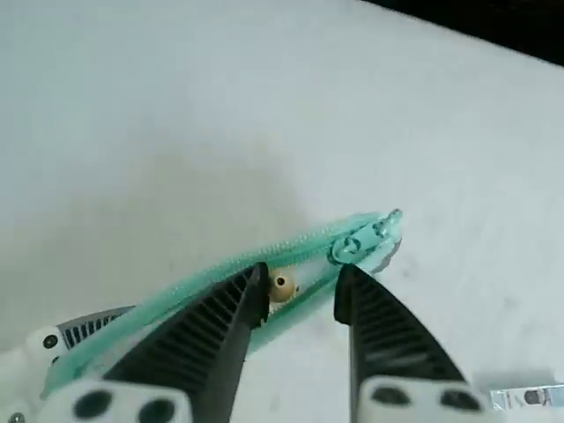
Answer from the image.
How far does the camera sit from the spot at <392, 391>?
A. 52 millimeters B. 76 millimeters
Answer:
B. 76 millimeters
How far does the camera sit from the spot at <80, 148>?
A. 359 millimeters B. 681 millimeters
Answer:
A. 359 millimeters
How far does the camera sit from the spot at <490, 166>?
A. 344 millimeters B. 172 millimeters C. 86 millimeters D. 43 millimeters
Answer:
A. 344 millimeters
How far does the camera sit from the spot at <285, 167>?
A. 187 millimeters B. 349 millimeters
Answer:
B. 349 millimeters
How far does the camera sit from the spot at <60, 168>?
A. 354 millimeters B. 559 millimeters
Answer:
A. 354 millimeters
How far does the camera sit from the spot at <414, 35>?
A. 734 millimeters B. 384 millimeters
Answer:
B. 384 millimeters
